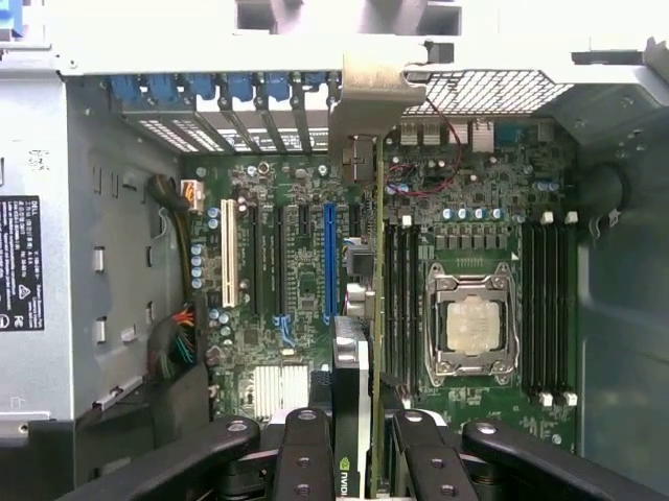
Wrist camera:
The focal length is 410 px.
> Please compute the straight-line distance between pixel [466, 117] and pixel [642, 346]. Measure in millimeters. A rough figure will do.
200
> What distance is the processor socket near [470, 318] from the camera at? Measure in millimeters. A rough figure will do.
336
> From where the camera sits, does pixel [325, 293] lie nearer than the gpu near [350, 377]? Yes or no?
no
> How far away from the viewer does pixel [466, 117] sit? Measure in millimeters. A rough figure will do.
307
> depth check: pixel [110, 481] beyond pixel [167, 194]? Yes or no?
no
